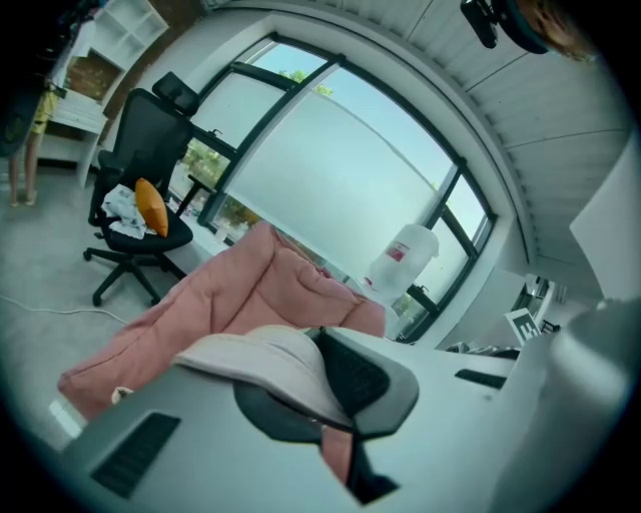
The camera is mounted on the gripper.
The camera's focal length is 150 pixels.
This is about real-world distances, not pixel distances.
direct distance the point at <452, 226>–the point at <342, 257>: 1.35m.
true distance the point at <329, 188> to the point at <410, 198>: 0.87m.
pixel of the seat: <250, 292>
